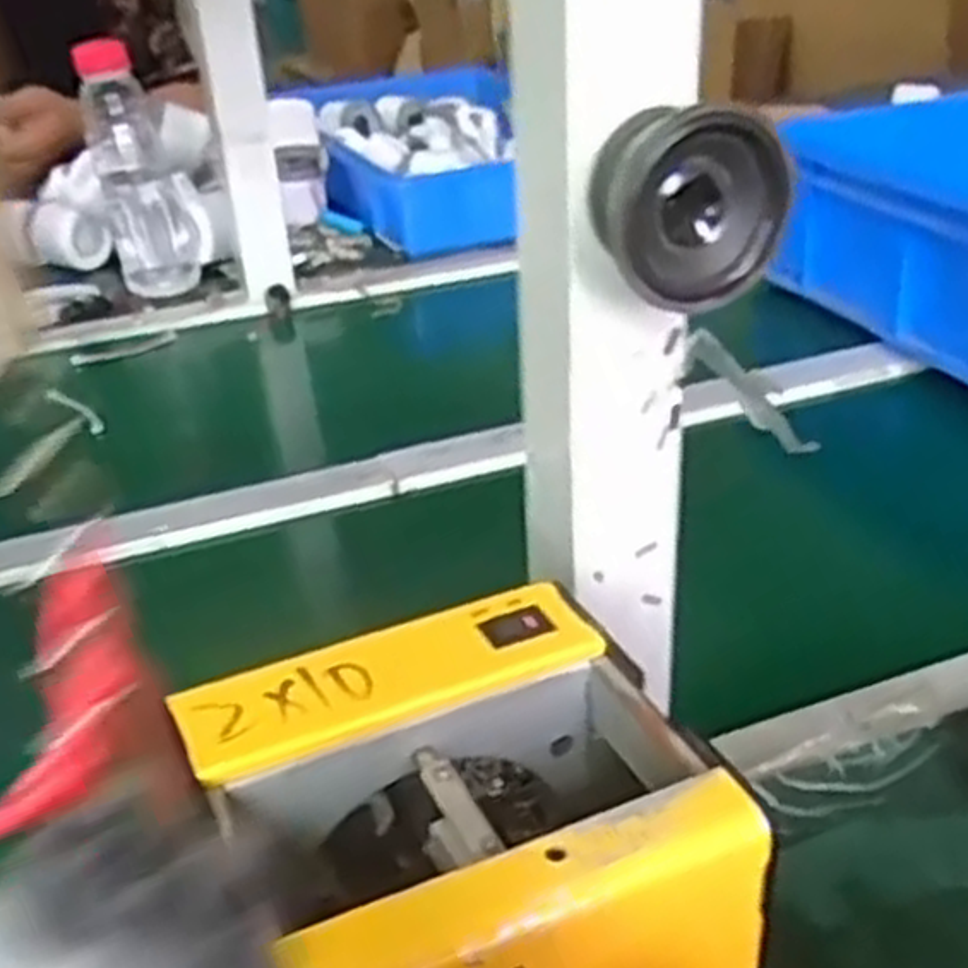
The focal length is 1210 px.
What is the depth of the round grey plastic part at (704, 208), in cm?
33.4
